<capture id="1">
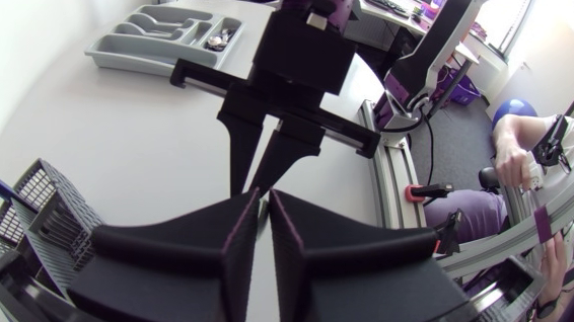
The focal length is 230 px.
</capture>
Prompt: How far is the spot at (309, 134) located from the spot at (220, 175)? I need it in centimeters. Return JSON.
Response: {"value_cm": 22.5}

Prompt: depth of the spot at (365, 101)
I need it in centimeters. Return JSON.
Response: {"value_cm": 45.5}

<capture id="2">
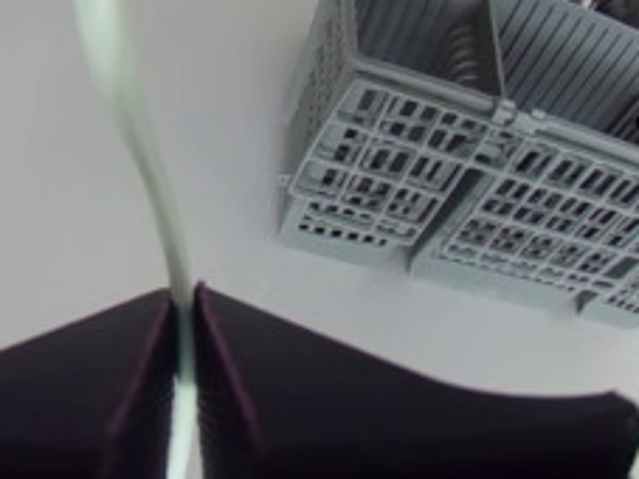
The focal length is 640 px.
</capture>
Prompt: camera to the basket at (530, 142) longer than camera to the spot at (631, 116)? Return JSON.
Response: {"value": false}

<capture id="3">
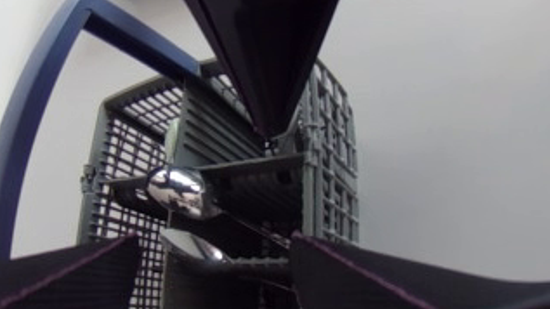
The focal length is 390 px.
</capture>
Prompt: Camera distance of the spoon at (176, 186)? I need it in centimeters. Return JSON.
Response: {"value_cm": 19.6}

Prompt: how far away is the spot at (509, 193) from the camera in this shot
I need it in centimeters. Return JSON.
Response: {"value_cm": 23.4}

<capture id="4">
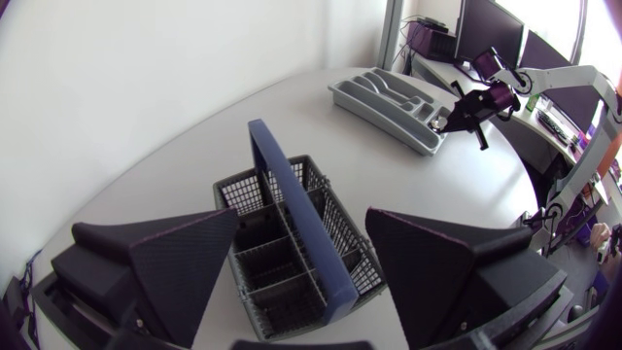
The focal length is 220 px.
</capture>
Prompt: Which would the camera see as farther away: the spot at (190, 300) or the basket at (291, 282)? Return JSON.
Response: {"value": "basket at (291, 282)"}

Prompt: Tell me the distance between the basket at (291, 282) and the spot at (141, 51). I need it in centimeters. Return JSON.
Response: {"value_cm": 54.9}

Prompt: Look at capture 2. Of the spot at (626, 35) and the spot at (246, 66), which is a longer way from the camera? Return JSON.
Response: {"value": "spot at (246, 66)"}

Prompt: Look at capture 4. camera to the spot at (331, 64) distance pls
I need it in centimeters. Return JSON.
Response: {"value_cm": 99.1}

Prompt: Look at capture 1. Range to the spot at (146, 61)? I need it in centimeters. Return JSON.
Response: {"value_cm": 36.7}

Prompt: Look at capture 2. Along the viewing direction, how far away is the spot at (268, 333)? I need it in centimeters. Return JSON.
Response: {"value_cm": 7.7}

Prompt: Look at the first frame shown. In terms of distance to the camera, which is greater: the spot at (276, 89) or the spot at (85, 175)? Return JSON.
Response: {"value": "spot at (85, 175)"}

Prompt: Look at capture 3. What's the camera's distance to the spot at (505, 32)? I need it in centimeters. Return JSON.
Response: {"value_cm": 26.9}

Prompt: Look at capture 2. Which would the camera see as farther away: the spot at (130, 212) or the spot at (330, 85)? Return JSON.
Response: {"value": "spot at (130, 212)"}

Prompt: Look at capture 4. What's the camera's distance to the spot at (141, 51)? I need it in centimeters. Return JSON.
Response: {"value_cm": 36.5}

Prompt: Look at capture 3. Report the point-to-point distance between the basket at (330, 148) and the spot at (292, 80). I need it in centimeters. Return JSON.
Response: {"value_cm": 6.1}

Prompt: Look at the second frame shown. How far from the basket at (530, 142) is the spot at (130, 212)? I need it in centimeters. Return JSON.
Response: {"value_cm": 16.8}

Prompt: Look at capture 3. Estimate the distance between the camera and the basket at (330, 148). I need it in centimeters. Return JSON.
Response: {"value_cm": 19.8}

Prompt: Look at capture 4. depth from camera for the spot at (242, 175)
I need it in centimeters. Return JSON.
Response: {"value_cm": 30.4}

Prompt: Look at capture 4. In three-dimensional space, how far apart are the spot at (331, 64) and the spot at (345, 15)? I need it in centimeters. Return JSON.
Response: {"value_cm": 26.1}

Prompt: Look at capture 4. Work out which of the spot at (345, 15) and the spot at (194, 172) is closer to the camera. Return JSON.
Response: {"value": "spot at (194, 172)"}

